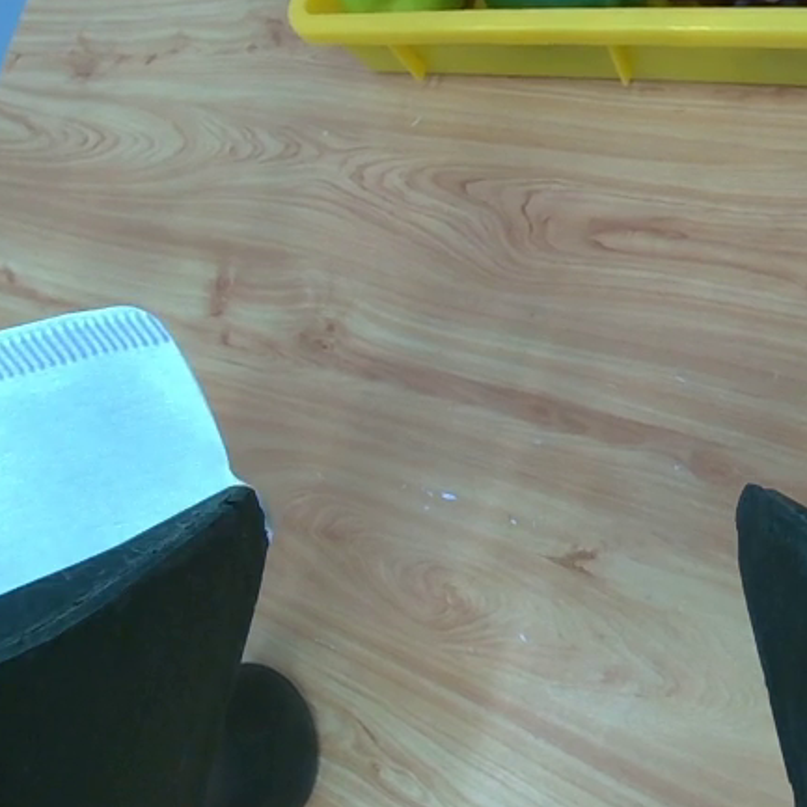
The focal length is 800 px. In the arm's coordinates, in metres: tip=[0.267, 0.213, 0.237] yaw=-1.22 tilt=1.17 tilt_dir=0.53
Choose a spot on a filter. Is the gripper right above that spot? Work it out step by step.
Filter: at (0, 444)
Where the gripper would land: (694, 574)
Error right in the picture ≈ -0.071 m
Error up in the picture ≈ 0.009 m
Picture right, in the arm's axes = (cos(yaw), sin(yaw)) = (cos(-1.22), sin(-1.22)) = (0.344, -0.939)
Picture up, in the arm's axes = (-sin(yaw), cos(yaw)) = (0.939, 0.344)
Move = error right × picture right + error up × picture up = -0.071 × (0.344, -0.939) + 0.009 × (0.939, 0.344) = (-0.016, 0.070) m
Goal = tip + move = (0.267, 0.213) + (-0.016, 0.070) = (0.251, 0.283) m
Distance to move = √((-0.016)² + 0.070²) = 0.072 m
Lined up (within 0.02 m)? 0.072 ≥ 0.02, so no
